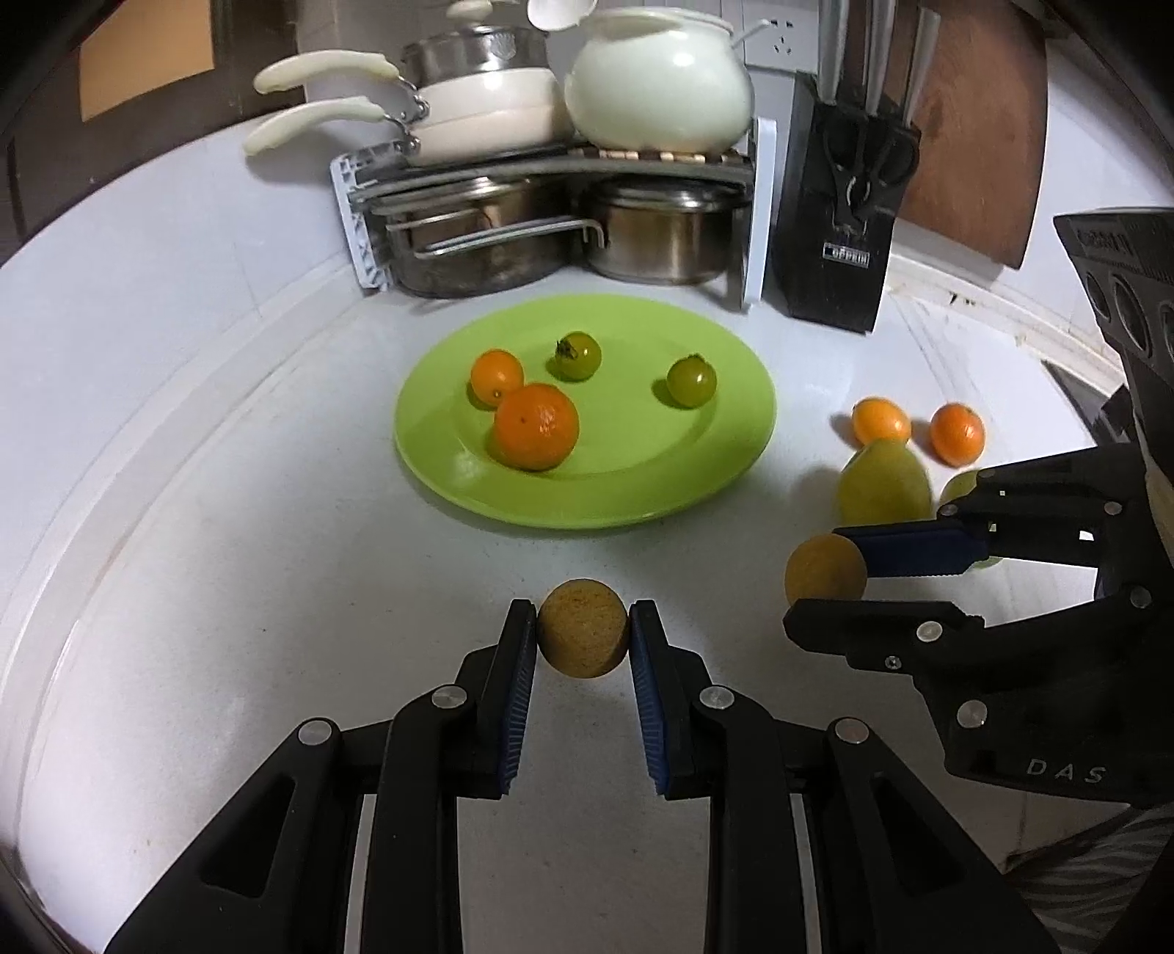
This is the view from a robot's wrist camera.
If every pixel's x is replaced by image width minus x, does the knife block @ 829,269 then sit to the right or left of the orange @ 536,422?
Left.
To crop the orange @ 536,422 out of the photo while keeping the knife block @ 829,269, which edge should you trim from: top or bottom?
Bottom.
If the knife block @ 829,269 were nudged slightly to the right from the camera's view, would the knife block @ 829,269 and the orange @ 536,422 end up closer together or further apart?
Further apart.
If the camera focused exactly on the orange @ 536,422, would the knife block @ 829,269 be blurred because it lies in front of the focus or behind the focus?
Behind the focus.
Sweeping your gaze up the frame from its lower edge, which would you notice first, the knife block @ 829,269 or the orange @ 536,422?
The orange.
